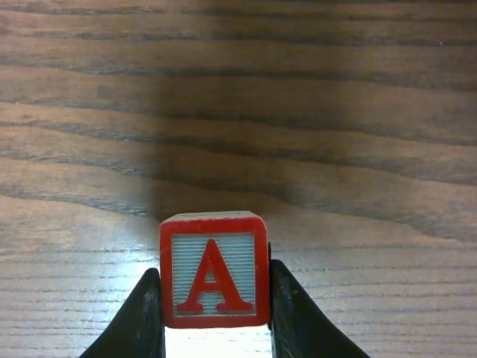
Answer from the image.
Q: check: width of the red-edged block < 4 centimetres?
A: yes
